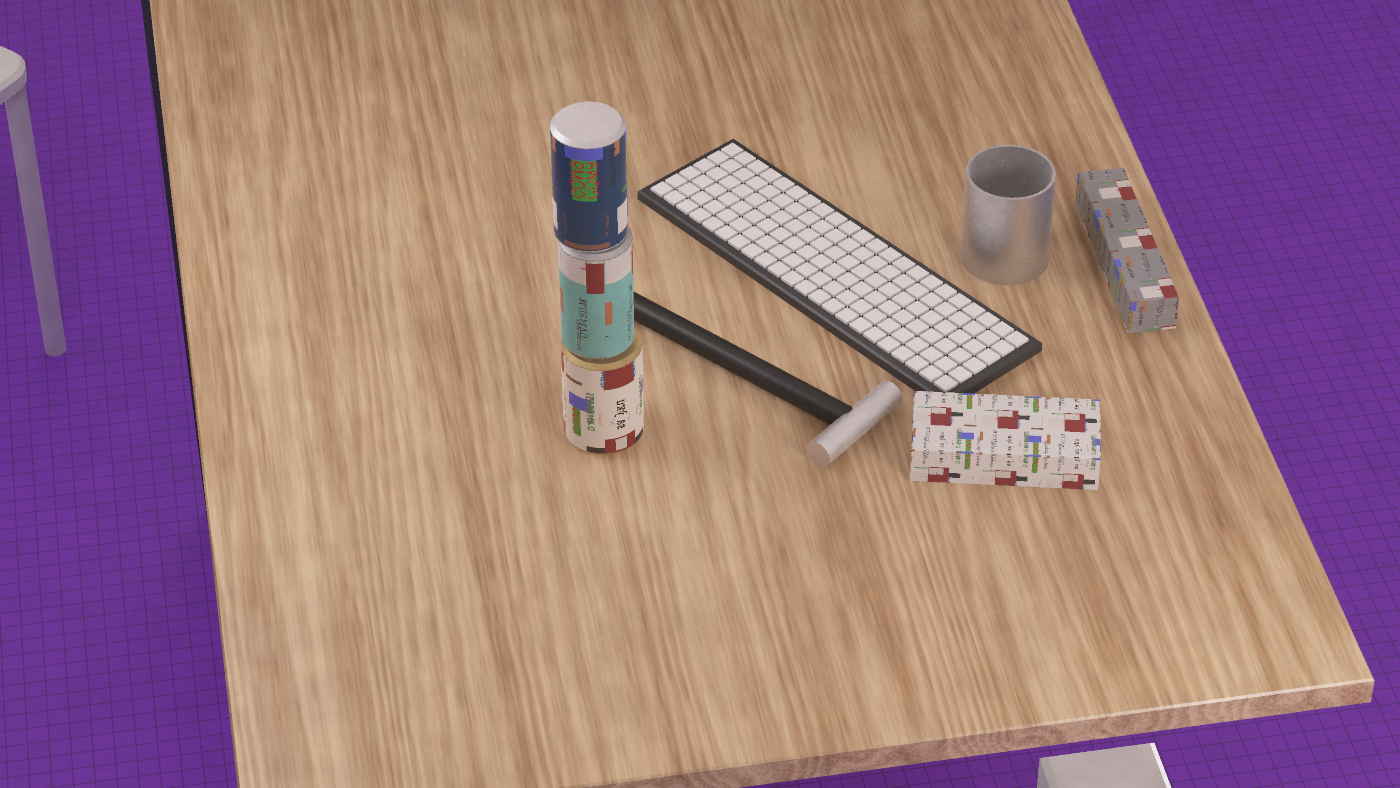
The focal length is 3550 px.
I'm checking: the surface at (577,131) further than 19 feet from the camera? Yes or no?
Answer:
No
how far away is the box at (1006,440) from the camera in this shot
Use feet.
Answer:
10.6 feet
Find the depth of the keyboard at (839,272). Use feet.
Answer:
11.3 feet
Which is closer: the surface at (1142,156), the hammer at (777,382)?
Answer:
The hammer at (777,382)
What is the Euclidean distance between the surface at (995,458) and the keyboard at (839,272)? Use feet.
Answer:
1.0 feet
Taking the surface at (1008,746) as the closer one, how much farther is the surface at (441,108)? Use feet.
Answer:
2.1 feet
